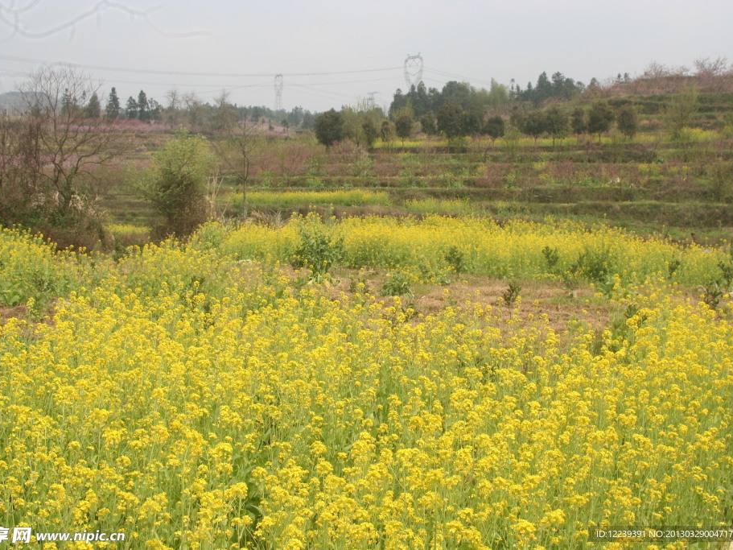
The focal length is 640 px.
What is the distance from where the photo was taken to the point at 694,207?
25.7 meters

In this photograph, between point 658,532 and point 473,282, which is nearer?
point 658,532

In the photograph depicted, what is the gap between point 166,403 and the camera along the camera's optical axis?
4013 millimetres

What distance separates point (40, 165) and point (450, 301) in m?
13.6

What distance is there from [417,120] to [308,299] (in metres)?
57.0

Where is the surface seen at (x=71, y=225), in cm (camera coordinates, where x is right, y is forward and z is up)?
(-774, 1666, 131)

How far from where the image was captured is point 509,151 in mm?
37182

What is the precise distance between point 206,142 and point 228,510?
64.2ft

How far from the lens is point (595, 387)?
16.8 feet

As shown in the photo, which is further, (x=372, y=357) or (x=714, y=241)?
(x=714, y=241)

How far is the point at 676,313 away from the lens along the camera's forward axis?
25.0 ft

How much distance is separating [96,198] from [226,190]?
13.3 m

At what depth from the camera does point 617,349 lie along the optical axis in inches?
284

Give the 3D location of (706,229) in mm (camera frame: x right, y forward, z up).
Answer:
(12875, 24085, 1739)

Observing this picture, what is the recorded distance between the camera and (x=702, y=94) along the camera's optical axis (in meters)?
44.7

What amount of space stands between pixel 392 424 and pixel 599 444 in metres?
1.38

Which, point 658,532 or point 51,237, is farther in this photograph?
point 51,237

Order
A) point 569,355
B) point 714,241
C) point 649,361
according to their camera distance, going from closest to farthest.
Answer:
point 649,361
point 569,355
point 714,241

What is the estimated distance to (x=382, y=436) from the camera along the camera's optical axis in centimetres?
401

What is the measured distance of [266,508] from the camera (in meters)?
3.26

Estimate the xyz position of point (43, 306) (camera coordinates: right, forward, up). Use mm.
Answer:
(-4240, 8354, -412)

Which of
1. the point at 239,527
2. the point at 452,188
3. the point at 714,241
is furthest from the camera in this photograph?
the point at 452,188

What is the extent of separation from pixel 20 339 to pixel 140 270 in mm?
3514
